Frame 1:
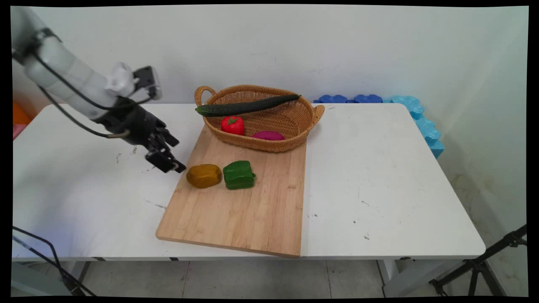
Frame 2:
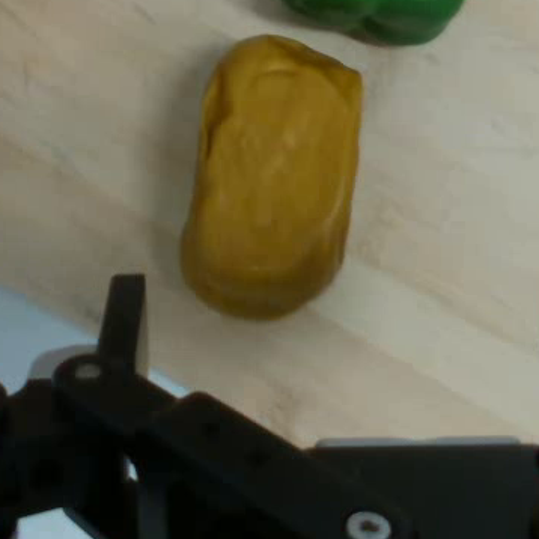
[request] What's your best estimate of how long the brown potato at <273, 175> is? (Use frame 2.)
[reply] 9.1 centimetres
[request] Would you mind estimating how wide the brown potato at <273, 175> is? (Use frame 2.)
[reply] 4.9 centimetres
